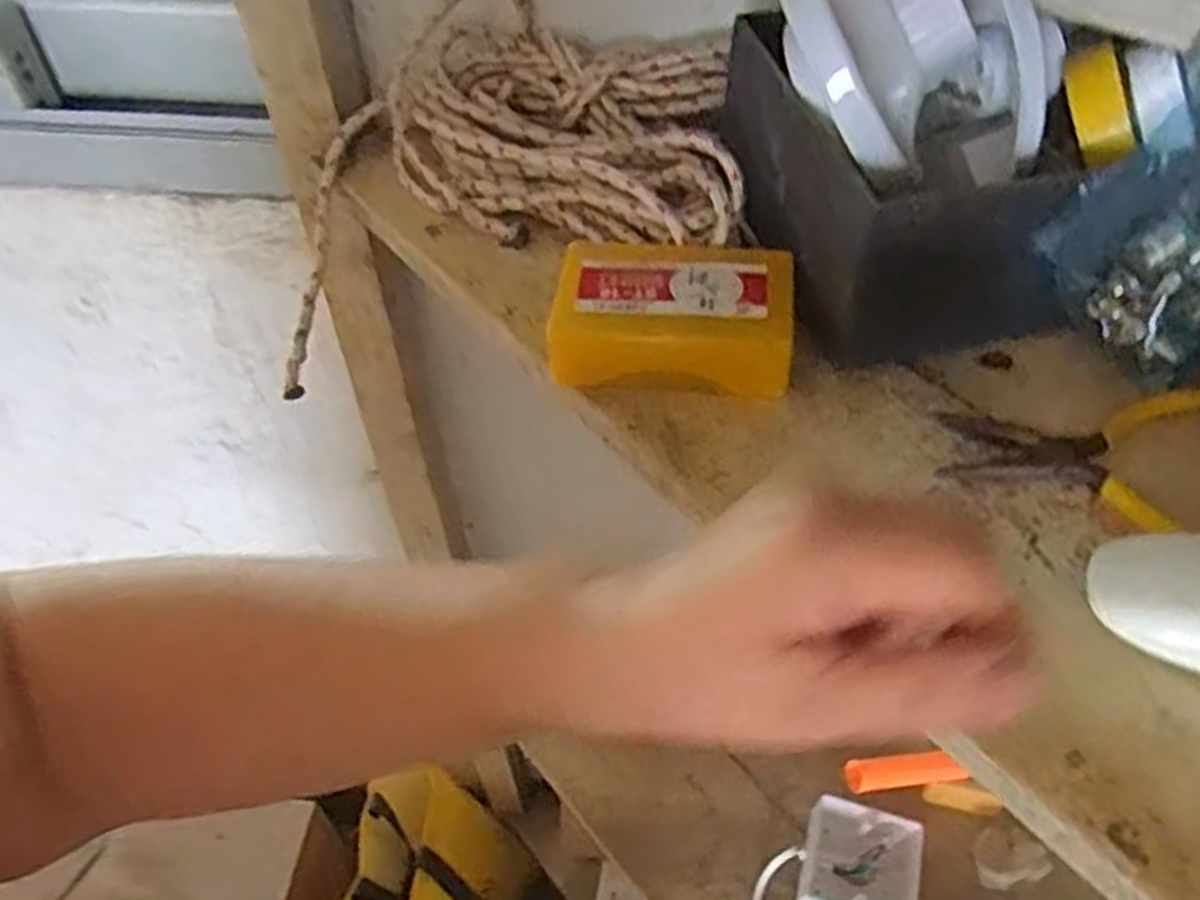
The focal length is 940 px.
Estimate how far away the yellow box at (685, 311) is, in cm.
38.8
